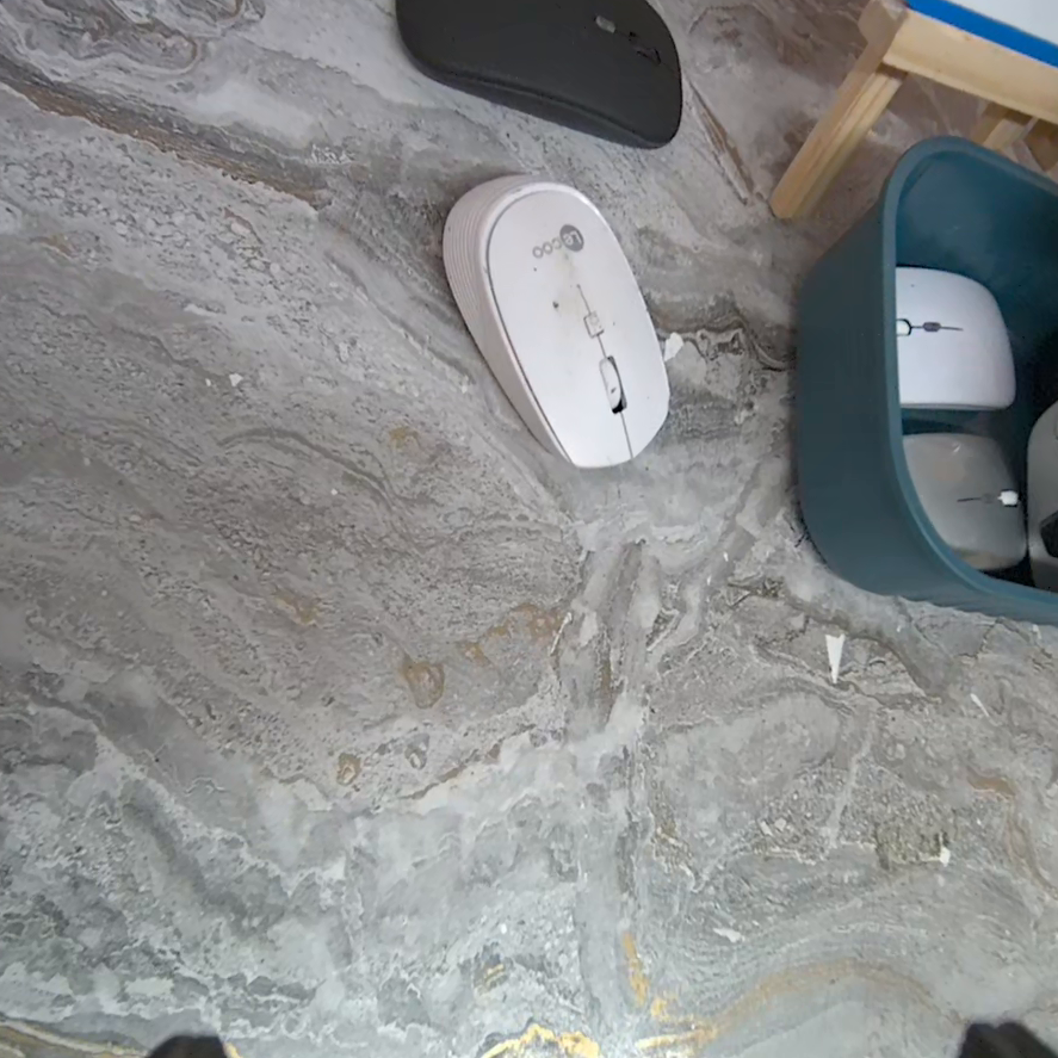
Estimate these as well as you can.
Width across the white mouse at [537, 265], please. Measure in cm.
about 5.8 centimeters
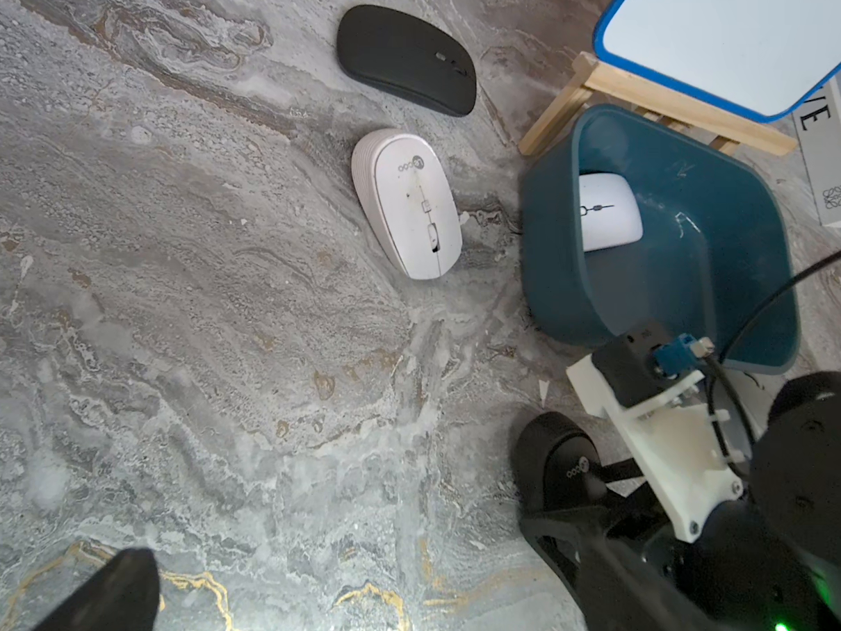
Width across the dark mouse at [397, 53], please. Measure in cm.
about 5.7 centimeters
